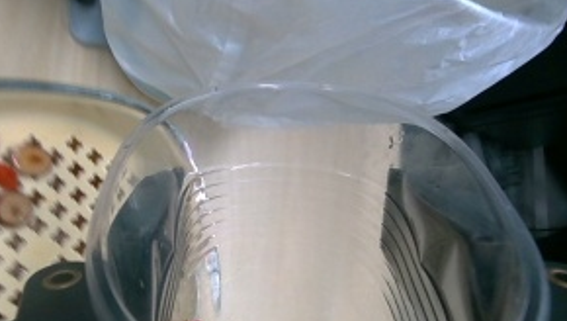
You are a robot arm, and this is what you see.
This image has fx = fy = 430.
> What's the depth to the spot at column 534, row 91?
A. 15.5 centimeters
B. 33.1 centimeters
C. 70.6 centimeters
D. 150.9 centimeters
D
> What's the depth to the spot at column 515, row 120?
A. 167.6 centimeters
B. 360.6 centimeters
A
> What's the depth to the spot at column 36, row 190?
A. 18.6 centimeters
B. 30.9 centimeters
A
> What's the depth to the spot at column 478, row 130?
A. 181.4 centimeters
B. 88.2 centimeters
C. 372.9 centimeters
A
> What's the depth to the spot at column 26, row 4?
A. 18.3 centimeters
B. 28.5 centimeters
B
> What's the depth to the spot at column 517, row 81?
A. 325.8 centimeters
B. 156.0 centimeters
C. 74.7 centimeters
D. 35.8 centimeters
B
